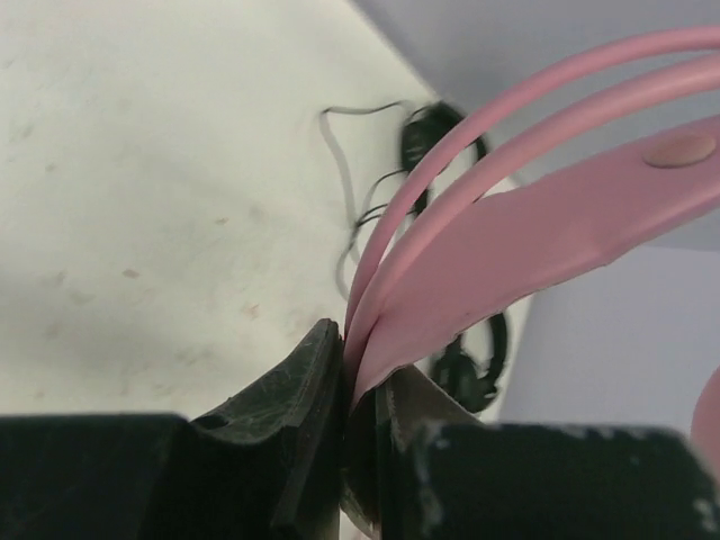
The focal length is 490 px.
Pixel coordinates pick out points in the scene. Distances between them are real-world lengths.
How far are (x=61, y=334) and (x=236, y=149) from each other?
0.702ft

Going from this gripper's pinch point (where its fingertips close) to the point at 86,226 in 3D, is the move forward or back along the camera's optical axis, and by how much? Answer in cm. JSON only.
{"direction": "forward", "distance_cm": 22.8}

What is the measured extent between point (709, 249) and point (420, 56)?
61.1 centimetres

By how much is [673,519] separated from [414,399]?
0.058 m

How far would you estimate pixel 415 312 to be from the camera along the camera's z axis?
9.7cm

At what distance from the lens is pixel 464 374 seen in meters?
0.693

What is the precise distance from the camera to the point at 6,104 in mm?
335

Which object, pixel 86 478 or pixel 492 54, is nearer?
pixel 86 478

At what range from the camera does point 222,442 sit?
4.1 cm

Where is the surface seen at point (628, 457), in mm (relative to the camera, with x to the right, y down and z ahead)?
(18, 13, 32)

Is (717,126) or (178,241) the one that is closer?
(717,126)

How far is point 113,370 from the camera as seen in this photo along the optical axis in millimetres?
404

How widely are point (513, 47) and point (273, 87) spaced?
26.2cm

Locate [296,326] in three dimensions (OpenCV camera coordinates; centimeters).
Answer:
(-6.9, 6.2, 53.3)

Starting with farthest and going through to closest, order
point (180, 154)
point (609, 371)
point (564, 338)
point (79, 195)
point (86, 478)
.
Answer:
point (564, 338) → point (609, 371) → point (180, 154) → point (79, 195) → point (86, 478)

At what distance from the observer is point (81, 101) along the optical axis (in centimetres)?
36.5

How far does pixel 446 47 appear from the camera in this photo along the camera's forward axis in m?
0.564

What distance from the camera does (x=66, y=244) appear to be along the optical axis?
370mm

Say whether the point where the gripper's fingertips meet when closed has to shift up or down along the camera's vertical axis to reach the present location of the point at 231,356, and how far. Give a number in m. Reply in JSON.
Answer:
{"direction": "down", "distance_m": 0.066}

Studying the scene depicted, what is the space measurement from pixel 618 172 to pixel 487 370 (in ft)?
2.518

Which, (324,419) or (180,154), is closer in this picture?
(324,419)

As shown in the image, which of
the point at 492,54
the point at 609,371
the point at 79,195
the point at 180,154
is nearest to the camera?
the point at 79,195

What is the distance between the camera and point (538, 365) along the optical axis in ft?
3.068

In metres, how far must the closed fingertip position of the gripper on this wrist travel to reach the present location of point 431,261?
0.056

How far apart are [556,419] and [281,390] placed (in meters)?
0.911

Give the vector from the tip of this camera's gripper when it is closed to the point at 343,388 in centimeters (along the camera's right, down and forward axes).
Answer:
(-0.3, 0.7, -4.3)

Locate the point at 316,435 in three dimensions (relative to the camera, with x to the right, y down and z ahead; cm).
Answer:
(-0.7, 2.5, 7.4)
